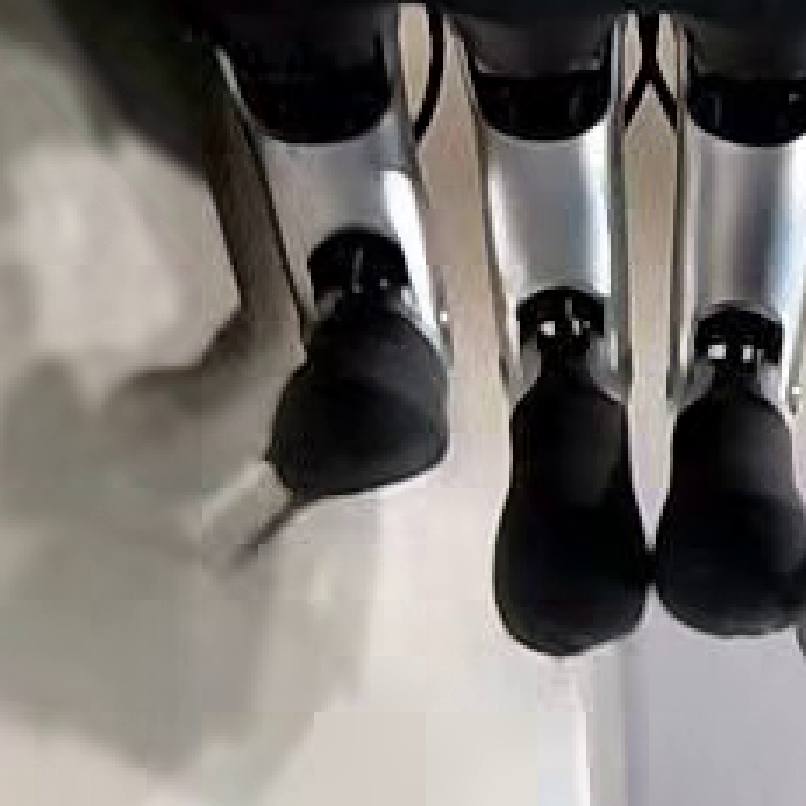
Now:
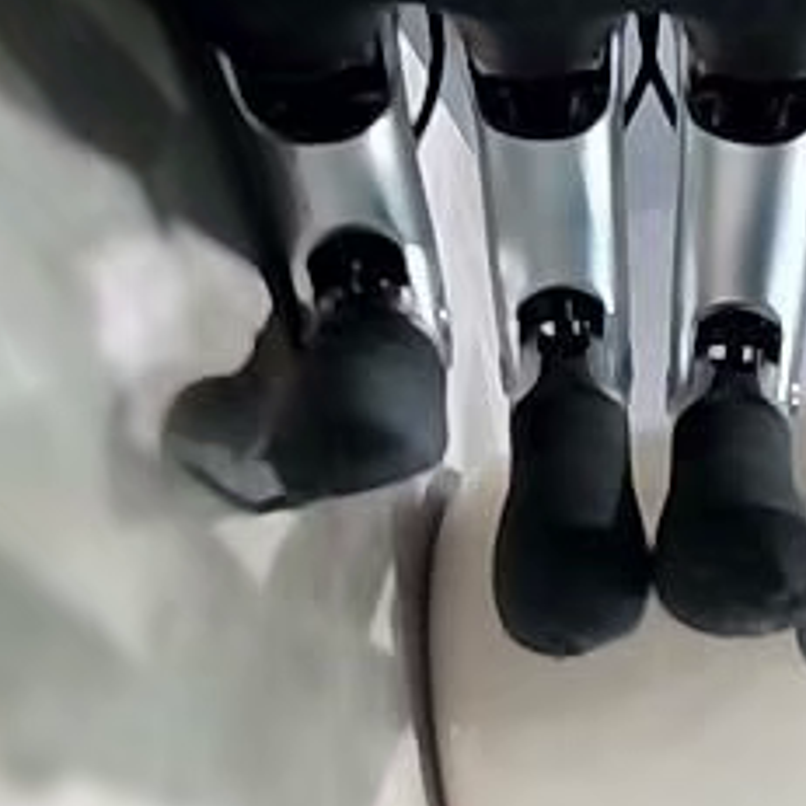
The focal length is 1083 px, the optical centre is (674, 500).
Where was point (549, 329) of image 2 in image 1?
on the gripper
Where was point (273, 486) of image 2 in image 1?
on the gripper
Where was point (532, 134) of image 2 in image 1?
on the gripper
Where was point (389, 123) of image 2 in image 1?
on the gripper
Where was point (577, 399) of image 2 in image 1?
on the gripper
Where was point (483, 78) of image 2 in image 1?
on the gripper
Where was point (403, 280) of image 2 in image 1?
on the gripper
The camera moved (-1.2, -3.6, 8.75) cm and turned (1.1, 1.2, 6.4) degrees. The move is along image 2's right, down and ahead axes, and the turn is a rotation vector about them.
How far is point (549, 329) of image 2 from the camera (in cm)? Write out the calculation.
Match in image 1: it moves with the camera, so can't triangulate
Estimated depth ≈ 15.0 cm
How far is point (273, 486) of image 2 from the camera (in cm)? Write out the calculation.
Match in image 1: it moves with the camera, so can't triangulate
Estimated depth ≈ 11.1 cm
